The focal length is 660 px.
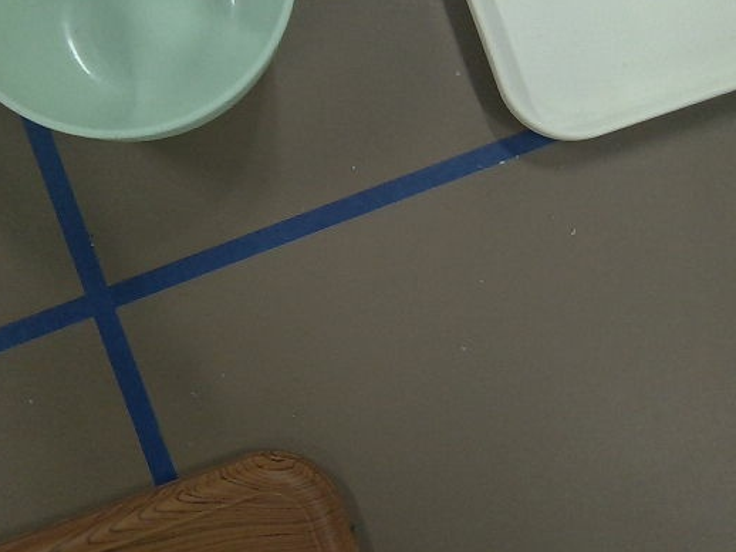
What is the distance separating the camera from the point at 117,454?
28.4cm

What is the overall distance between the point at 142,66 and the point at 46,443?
16.9cm

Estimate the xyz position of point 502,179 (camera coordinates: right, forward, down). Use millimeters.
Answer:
(61, 303, -44)

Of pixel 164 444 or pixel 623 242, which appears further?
pixel 623 242

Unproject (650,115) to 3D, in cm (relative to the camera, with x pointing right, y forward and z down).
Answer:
(12.6, 29.7, -7.2)

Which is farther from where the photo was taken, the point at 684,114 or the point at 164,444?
the point at 684,114

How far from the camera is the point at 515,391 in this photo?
299 mm

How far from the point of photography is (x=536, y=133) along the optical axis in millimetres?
304

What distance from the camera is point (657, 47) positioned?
0.31 metres

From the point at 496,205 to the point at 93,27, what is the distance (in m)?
0.20

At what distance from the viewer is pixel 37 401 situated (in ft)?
0.93

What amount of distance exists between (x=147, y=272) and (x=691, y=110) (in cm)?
26.1

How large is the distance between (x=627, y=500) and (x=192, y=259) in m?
0.22

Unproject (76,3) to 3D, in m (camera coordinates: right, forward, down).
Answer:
(-0.127, 0.281, -0.119)

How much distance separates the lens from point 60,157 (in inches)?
11.34

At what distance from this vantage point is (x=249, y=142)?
0.29 metres

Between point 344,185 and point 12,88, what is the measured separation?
137 millimetres

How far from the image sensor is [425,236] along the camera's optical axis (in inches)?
11.79

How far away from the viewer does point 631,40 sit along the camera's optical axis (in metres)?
0.31

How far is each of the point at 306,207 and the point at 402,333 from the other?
0.07 meters
